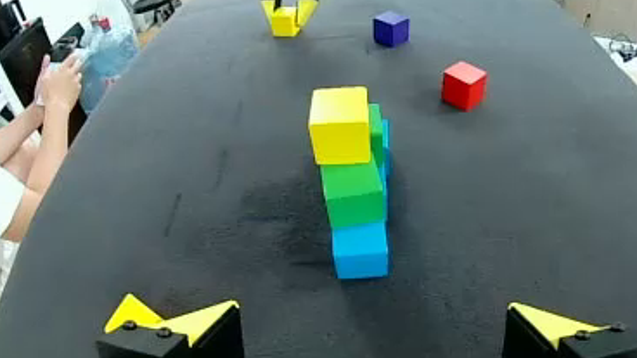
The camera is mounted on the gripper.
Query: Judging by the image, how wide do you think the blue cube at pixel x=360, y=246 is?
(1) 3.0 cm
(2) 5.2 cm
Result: 1
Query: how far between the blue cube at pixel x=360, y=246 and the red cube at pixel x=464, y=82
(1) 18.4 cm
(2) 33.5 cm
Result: 1
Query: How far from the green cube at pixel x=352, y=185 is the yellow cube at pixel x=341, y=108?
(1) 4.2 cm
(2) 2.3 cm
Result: 1
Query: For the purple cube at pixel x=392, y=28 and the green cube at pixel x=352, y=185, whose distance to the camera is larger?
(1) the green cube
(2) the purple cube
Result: 2
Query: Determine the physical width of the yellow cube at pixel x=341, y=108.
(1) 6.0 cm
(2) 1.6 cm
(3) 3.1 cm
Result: 3
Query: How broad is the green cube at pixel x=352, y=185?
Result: 3.0 cm.
